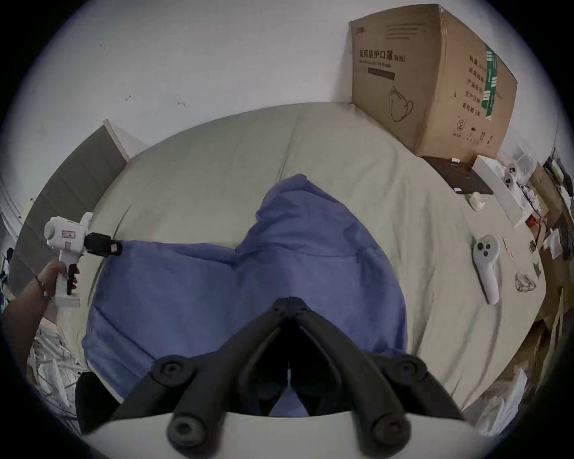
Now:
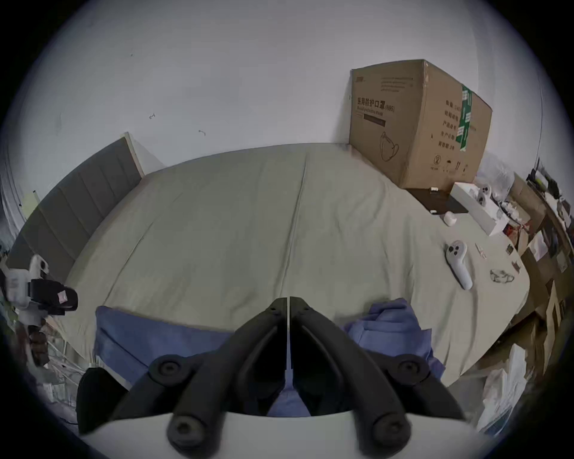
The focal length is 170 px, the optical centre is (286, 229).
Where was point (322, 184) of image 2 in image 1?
[315, 149]
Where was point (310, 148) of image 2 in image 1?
[305, 108]
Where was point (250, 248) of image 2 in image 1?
[212, 243]
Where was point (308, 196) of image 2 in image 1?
[295, 166]
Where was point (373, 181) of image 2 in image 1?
[382, 145]
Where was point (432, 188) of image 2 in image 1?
[453, 159]
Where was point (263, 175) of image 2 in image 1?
[243, 143]
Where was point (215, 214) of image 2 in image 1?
[182, 199]
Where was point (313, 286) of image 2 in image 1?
hidden
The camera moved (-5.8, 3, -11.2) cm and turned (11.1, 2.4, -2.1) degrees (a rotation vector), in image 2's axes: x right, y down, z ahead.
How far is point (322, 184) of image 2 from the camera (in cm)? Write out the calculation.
Match in image 1: (315, 149)
Lens distortion: too large to triangulate
Depth ≈ 55.3 cm
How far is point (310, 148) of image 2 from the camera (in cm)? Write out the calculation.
Match in image 1: (305, 108)
Lens distortion: too large to triangulate
Depth ≈ 87.4 cm
